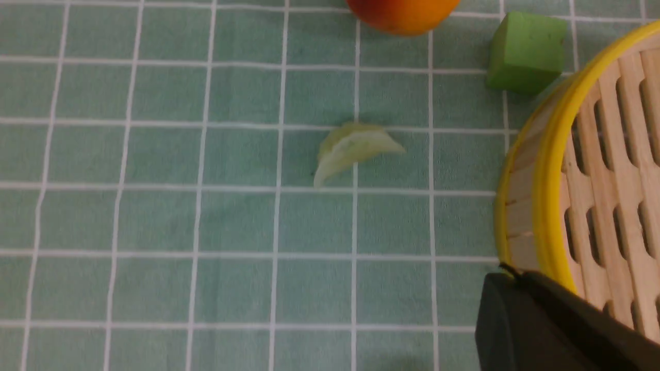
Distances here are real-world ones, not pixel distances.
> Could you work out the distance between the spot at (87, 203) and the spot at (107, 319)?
7.0 centimeters
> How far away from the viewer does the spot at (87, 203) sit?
28.0 centimeters
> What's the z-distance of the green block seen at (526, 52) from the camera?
27.3 centimeters
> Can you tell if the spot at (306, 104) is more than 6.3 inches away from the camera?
yep
